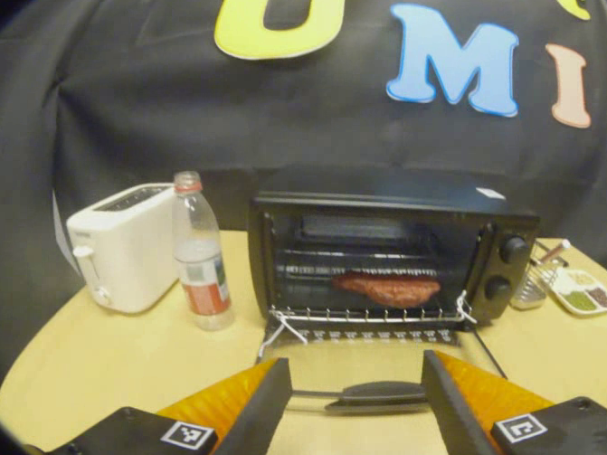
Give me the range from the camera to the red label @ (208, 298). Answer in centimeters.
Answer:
35.6 centimeters
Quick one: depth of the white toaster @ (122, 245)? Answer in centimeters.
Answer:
36.1 centimeters
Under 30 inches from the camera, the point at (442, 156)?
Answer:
yes
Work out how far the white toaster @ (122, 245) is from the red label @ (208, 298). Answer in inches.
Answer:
6.2 inches
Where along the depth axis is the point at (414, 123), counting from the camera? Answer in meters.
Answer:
0.575 meters
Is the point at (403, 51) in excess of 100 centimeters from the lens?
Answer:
no
